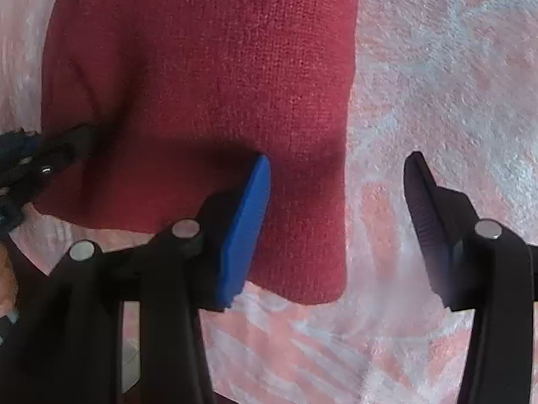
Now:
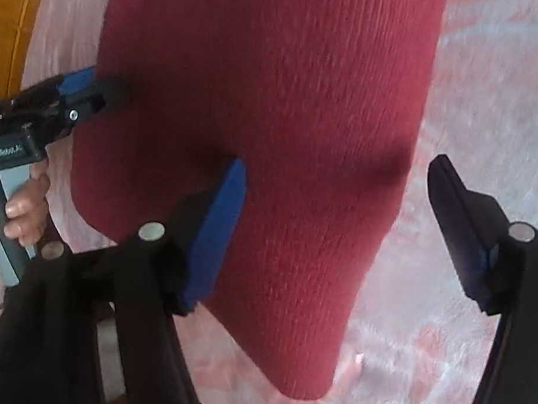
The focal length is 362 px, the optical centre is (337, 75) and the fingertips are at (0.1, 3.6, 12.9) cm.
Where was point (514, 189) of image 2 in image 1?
[405, 29]
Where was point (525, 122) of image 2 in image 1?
out of view
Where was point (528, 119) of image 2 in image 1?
out of view
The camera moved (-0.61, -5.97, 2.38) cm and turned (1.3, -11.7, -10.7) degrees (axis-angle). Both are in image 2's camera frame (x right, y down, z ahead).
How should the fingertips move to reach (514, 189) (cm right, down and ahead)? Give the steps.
Match in image 1: (405, 29)
Lens distortion: too large to triangulate
Depth by eye ≈ 14.1 cm
Right of the camera ≈ 7.8 cm
Down from the camera ≈ 5.1 cm
From the fingertips = (right, down, depth) - fingertips = (7.8, 5.1, 14.1) - (0.1, 3.6, 12.9) = (7.7, 1.5, 1.2) cm
Would the fingertips close on that exact spot? no
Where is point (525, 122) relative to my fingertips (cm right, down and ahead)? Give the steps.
Match in image 1: out of view, so can't triangulate
Depth by eye ≈ 14.3 cm
Right of the camera ≈ 8.3 cm
Down from the camera ≈ 2.1 cm
From the fingertips = (right, down, depth) - fingertips = (8.3, 2.1, 14.3) - (0.1, 3.6, 12.9) = (8.2, -1.5, 1.4) cm
Would the fingertips close on that exact spot? no
